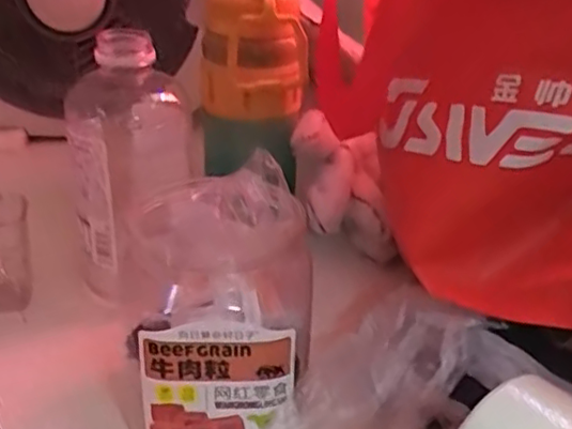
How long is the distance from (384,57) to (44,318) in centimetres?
30.9

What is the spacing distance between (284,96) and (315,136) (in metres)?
0.042

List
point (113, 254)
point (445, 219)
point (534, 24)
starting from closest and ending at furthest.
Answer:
point (534, 24)
point (445, 219)
point (113, 254)

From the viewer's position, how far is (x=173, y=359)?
0.353 metres

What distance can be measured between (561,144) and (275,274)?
156 millimetres

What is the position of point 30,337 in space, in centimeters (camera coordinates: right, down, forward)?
(-18.2, 8.8, 48.6)

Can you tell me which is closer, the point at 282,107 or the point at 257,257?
the point at 257,257

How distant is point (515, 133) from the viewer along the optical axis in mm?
303

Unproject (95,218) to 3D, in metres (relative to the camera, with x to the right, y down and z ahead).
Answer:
(-0.133, 0.003, 0.477)

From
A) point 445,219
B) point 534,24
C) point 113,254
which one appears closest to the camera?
point 534,24

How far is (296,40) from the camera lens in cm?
52.5

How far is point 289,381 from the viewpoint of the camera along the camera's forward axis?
0.370 m

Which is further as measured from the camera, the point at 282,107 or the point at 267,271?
the point at 282,107

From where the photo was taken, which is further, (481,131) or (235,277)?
(235,277)

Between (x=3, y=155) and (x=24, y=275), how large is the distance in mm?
310

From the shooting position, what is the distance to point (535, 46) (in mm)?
305

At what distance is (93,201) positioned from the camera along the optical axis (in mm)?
486

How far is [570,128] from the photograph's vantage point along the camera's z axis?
0.966 feet

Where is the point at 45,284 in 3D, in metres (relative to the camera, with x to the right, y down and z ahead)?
(-0.182, 0.053, 0.516)

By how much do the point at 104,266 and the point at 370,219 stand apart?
219 millimetres

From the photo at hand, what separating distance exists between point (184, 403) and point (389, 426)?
0.369 ft

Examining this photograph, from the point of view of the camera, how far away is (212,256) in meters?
0.346

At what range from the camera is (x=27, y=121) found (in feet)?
2.521
